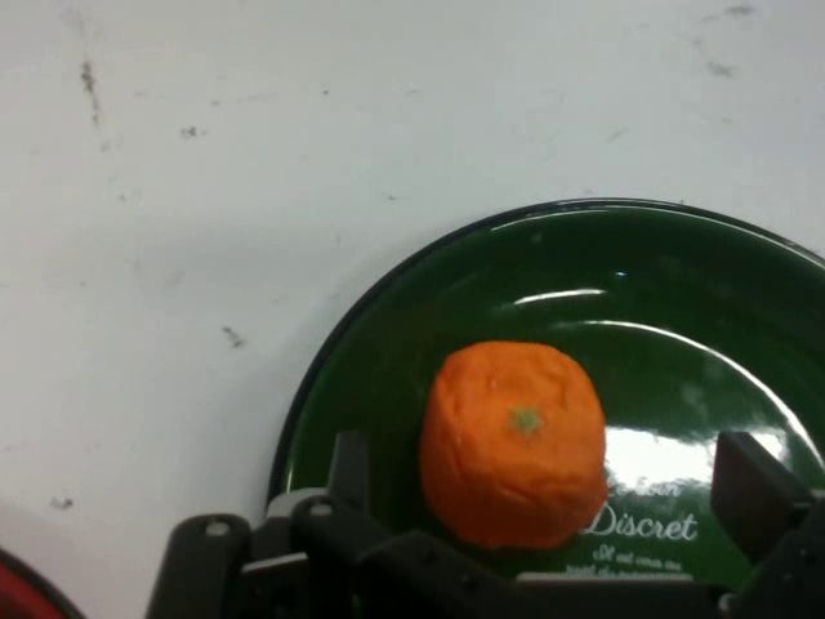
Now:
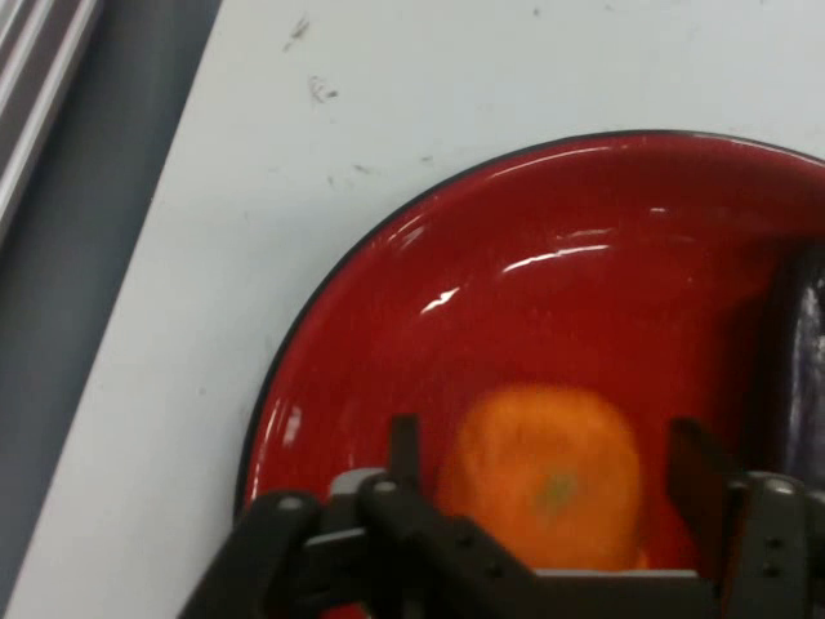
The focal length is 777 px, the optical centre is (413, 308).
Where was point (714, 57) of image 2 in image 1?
[16, 359]
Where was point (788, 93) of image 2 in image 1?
[80, 402]
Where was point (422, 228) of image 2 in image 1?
out of view
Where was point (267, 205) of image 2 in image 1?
out of view
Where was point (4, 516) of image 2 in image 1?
out of view
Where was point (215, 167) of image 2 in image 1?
out of view
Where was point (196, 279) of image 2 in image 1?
out of view
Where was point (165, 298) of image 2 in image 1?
out of view
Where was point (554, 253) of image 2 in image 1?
out of view
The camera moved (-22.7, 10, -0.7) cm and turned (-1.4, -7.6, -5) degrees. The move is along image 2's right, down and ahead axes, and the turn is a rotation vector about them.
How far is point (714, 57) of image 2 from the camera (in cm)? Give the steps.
Match in image 1: (16, 359)
Lens distortion: small
Corrected for the turn = (16, 359) rotated by (1.4, 7.6, 5) degrees = (137, 309)
Disparity in x = 137 − 714 = -577 px
Pixels from centre = 137 − 413 = -276 px
Depth = (focal length × move right − pixels from centre × move ahead) / disparity = (777 × (-22.7) − (-276) × (-0.7)) / (-577) = (-17637.9 − 193.2) / (-577) = -17831.1 / (-577) = 30.9 cm
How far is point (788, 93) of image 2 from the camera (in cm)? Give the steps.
Match in image 1: (80, 402)
Lens distortion: small
Corrected for the turn = (80, 402) rotated by (1.4, 7.6, 5) degrees = (191, 355)
Disparity in x = 191 − 788 = -597 px
Pixels from centre = 191 − 413 = -222 px
Depth = (focal length × move right − pixels from centre × move ahead) / disparity = (777 × (-22.7) − (-222) × (-0.7)) / (-597) = (-17637.9 − 155.4) / (-597) = -17793.3 / (-597) = 29.8 cm
